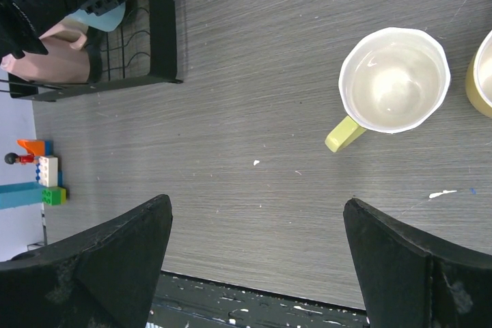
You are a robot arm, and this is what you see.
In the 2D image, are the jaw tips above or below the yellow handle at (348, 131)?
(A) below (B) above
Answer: (A)
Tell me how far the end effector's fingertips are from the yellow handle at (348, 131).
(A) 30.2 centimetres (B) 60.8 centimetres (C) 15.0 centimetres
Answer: (C)
